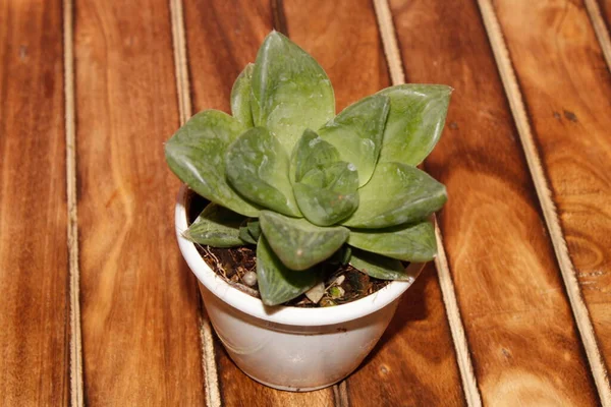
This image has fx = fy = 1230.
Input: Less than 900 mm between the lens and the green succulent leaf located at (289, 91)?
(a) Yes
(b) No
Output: a
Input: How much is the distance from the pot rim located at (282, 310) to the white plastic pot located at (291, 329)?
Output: 14 mm
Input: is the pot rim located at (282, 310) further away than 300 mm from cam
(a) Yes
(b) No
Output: a
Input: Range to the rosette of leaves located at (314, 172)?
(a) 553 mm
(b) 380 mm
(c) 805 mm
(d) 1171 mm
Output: b
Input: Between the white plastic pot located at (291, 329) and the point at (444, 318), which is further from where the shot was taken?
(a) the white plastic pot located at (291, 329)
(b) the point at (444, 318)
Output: b
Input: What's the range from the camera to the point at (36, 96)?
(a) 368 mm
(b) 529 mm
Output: b
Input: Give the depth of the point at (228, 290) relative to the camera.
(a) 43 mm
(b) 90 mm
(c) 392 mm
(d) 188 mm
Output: c
